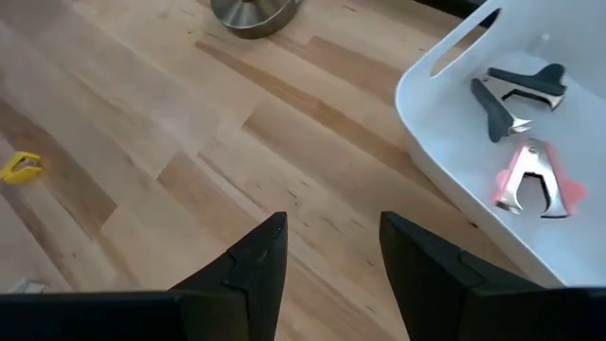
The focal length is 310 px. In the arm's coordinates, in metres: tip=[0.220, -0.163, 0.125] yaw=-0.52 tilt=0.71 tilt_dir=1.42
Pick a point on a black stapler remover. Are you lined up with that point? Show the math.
Black stapler remover: at (540, 86)
Where the gripper would land if it went straight down: (375, 244)
Gap right in the picture ≈ 0.118 m
Gap up in the picture ≈ 0.098 m
Picture right, in the arm's axes = (cos(yaw), sin(yaw)) = (cos(-0.52), sin(-0.52)) = (0.868, -0.497)
Picture up, in the arm's axes = (-sin(yaw), cos(yaw)) = (0.497, 0.868)
Move = gap right * picture right + gap up * picture up = 0.118 * (0.868, -0.497) + 0.098 * (0.497, 0.868) = (0.151, 0.026) m
New position = tip + move = (0.220, -0.163) + (0.151, 0.026) = (0.371, -0.137) m
Distance to move = sqrt(0.151^2 + 0.026^2) = 0.153 m
Lined up (within 0.02 m)? 0.153 >= 0.02, so no
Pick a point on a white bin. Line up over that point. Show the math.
White bin: at (543, 32)
Where the gripper would land if it went straight down: (375, 244)
Gap right in the picture ≈ 0.127 m
Gap up in the picture ≈ 0.140 m
Picture right, in the arm's axes = (cos(yaw), sin(yaw)) = (cos(-0.52), sin(-0.52)) = (0.868, -0.497)
Picture up, in the arm's axes = (-sin(yaw), cos(yaw)) = (0.497, 0.868)
Move = gap right * picture right + gap up * picture up = 0.127 * (0.868, -0.497) + 0.140 * (0.497, 0.868) = (0.180, 0.058) m
New position = tip + move = (0.220, -0.163) + (0.180, 0.058) = (0.400, -0.105) m
Distance to move = sqrt(0.180^2 + 0.058^2) = 0.189 m
Lined up to begin with (within 0.02 m)? 0.189 >= 0.02, so no
